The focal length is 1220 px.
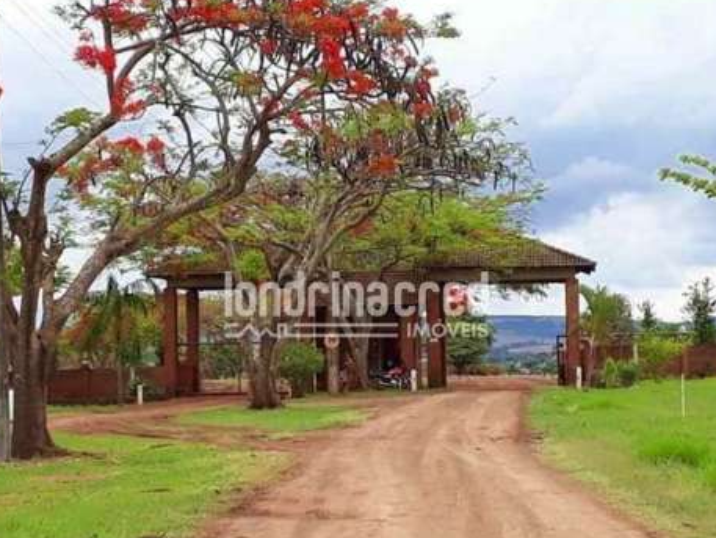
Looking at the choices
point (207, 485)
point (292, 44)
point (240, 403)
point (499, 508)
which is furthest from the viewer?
point (240, 403)

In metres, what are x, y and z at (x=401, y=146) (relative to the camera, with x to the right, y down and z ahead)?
(0.92, -2.57, 25.90)

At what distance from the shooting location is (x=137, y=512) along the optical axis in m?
12.4

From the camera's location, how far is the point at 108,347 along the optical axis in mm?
43577

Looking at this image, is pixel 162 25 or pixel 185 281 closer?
pixel 162 25

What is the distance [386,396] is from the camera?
3968 centimetres

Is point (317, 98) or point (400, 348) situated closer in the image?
point (317, 98)

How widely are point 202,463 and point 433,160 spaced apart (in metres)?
10.8

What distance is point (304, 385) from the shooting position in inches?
1650

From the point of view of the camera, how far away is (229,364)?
62.2 meters

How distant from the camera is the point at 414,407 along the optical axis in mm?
31663

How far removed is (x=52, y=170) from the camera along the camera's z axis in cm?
1923

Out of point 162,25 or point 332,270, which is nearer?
point 162,25

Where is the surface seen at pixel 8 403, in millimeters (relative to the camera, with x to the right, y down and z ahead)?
(-5626, 2169, 19654)

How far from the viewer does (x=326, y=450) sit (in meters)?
20.1

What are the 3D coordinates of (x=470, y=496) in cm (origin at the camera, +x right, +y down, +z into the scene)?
(124, 249, 1337)

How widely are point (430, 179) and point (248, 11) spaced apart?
9.57 metres

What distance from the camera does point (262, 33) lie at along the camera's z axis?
19.2 m

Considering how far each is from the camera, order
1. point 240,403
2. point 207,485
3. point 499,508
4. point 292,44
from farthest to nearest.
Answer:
point 240,403
point 292,44
point 207,485
point 499,508

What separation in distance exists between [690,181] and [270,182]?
42.6ft

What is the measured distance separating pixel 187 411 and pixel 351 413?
612cm

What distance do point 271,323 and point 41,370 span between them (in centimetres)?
1286

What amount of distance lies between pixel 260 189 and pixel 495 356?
37406 millimetres
